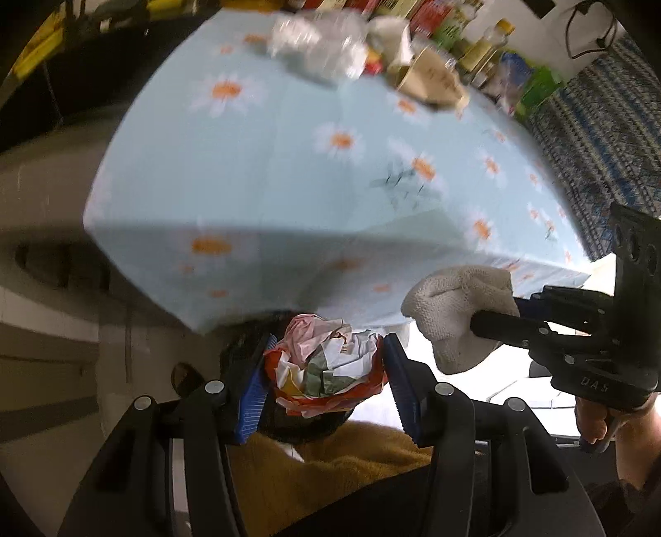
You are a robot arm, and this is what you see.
Which one's nearer, the surface at column 223, row 309 or the surface at column 514, row 130? Answer: the surface at column 223, row 309
How far away does the surface at column 231, row 350 sit from the point where this was shot, in m? Answer: about 0.386 m
depth from camera for the surface at column 178, row 98
[m] Answer: about 0.130 m
What distance separates the surface at column 327, row 115 from the camera, in m? Answer: about 0.170 m
Checking: how far is the surface at column 222, row 400 from my camera right now, in m? Answer: about 0.069 m
Tell me how far into the scene the surface at column 442, row 434 sits, measured from the camera. [m] Answer: about 0.055 m
